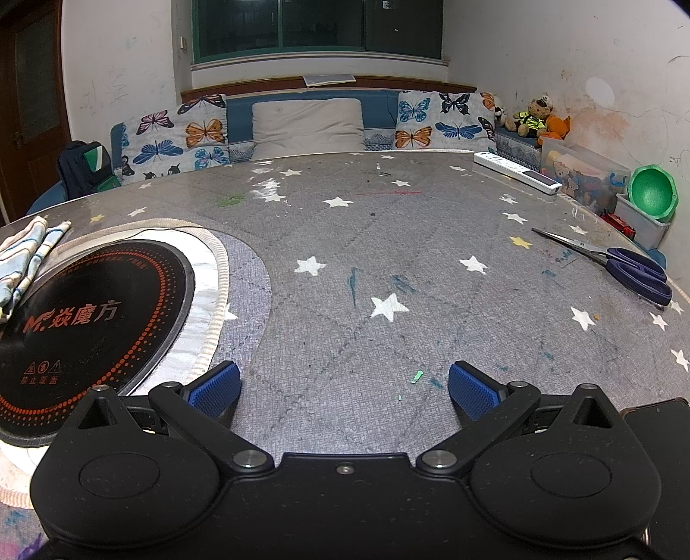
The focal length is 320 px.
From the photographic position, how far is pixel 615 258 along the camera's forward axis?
0.251m

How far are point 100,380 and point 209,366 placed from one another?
8.0 centimetres

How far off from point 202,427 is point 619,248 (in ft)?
1.370

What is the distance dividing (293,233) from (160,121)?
1.635m

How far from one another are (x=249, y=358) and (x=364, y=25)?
2896 millimetres

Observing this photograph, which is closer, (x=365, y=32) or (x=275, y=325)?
(x=275, y=325)

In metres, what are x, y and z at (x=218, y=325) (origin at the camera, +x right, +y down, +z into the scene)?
(-0.083, 0.025, 0.195)

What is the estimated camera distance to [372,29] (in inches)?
80.57

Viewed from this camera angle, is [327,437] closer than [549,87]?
Yes

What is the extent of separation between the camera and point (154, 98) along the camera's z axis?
1.437 meters

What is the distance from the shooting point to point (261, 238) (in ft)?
0.911

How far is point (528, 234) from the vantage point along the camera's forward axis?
301mm

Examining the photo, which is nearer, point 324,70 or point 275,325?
point 275,325

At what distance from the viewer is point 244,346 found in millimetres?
181

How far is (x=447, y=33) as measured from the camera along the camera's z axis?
2.078 meters

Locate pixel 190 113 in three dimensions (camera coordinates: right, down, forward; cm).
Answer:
(-81.9, -91.4, 136.5)

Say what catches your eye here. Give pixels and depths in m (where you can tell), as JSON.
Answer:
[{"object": "bare table cover", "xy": [367, 328], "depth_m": 0.193}, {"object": "black round induction hob", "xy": [82, 319], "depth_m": 0.191}, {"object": "dark phone", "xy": [660, 435]}, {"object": "cloth", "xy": [26, 254]}, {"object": "white power strip", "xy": [518, 172], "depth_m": 0.441}]

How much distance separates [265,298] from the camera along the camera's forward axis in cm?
21.5
